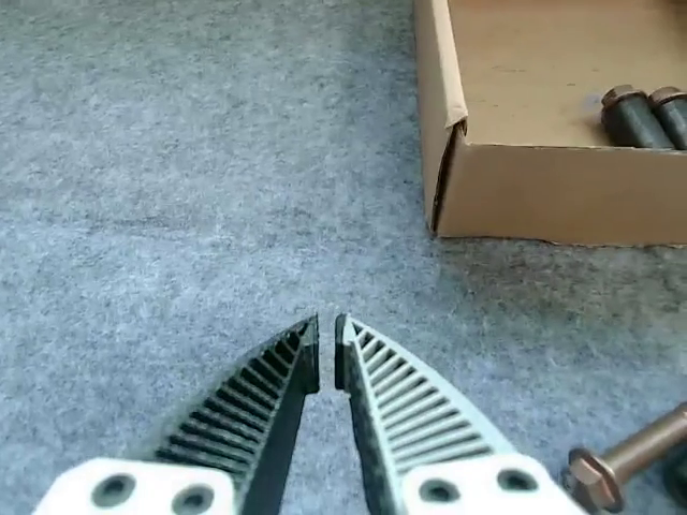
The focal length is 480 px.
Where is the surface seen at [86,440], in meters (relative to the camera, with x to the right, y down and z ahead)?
(-0.089, 0.064, 0.168)

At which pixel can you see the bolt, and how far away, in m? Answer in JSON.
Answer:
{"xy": [632, 452], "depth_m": 0.151}

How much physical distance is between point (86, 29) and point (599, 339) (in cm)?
32.1

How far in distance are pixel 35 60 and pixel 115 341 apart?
7.73 inches

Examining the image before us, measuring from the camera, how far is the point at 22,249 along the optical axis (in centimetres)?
21.2

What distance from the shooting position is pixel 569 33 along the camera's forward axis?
26.8cm

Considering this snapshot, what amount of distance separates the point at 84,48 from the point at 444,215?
0.238m

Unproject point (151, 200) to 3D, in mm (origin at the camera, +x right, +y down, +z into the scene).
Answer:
(-88, -26, 223)

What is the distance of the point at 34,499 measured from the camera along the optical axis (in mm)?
160

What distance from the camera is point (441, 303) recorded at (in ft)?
0.615

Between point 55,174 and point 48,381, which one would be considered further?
point 55,174

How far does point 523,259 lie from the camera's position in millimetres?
197

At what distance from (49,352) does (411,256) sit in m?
0.146

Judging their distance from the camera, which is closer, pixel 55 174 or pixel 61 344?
pixel 61 344

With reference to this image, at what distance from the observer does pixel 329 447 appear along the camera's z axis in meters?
0.164

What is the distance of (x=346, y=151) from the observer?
0.232 m

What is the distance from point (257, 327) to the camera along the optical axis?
18.5 cm

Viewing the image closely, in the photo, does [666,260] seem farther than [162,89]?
No
